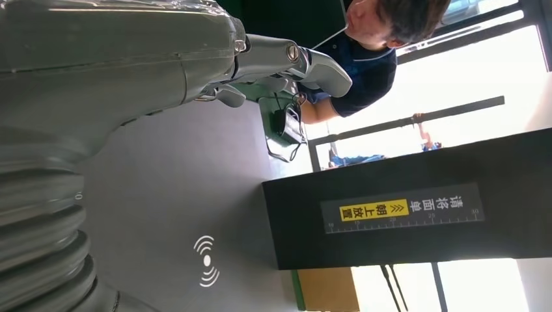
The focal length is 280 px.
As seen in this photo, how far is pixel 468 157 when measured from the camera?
31.7cm

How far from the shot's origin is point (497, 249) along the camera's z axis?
30.7cm

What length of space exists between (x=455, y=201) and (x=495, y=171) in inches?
2.04

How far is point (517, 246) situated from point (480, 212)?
0.047 metres

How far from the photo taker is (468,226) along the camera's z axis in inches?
12.53

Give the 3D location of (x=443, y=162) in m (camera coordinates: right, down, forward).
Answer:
(0.197, 0.011, 0.328)

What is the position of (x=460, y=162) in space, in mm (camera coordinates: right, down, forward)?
(212, 10, 321)

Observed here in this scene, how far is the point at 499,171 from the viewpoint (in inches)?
12.01

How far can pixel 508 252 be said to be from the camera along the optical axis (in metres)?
0.303

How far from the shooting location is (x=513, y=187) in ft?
0.984

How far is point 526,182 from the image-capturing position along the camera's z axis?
0.295 m

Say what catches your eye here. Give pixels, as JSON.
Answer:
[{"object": "column", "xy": [403, 215]}]

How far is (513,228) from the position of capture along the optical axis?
30.0 centimetres
